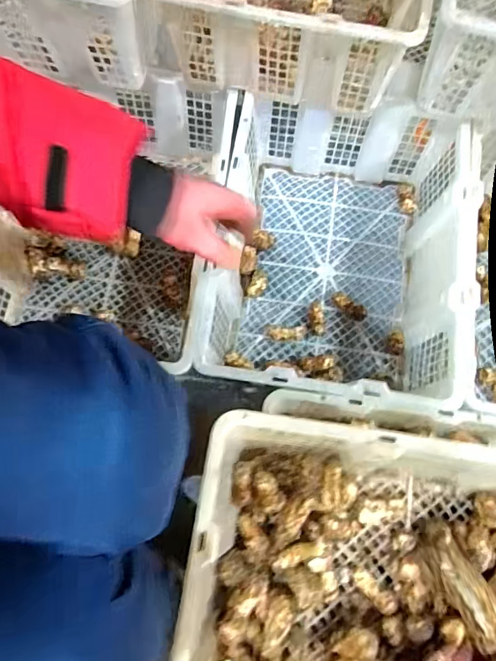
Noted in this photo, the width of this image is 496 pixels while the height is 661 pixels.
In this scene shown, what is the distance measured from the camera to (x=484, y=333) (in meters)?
0.754

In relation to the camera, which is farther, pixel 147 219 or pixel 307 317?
pixel 307 317

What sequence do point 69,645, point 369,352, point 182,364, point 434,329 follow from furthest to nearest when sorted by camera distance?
point 369,352
point 434,329
point 182,364
point 69,645

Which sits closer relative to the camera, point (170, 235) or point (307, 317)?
point (170, 235)

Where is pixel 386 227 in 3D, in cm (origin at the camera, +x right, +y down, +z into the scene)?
(24.2, -17.9, 81.4)

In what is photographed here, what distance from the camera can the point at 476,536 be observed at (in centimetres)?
50.0

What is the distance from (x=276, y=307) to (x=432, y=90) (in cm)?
38.7

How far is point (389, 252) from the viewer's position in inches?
31.52

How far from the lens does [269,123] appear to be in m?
0.767

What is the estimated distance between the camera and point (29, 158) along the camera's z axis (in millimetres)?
328

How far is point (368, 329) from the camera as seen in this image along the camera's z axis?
763mm

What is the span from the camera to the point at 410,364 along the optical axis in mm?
742

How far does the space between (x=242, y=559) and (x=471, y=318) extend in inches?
16.18

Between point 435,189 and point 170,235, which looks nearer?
point 170,235

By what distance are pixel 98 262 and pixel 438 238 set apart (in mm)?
551

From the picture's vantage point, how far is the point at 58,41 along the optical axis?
654 millimetres

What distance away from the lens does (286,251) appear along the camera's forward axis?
2.645ft

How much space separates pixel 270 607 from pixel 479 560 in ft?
0.733

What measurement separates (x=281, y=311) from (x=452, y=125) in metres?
0.388

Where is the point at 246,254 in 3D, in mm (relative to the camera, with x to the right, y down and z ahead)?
(-3, -129, 790)

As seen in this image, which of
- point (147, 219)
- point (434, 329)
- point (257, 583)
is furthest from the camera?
point (434, 329)

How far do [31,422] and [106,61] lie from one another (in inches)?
23.51

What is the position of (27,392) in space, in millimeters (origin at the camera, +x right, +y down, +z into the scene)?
(-123, 35, 260)
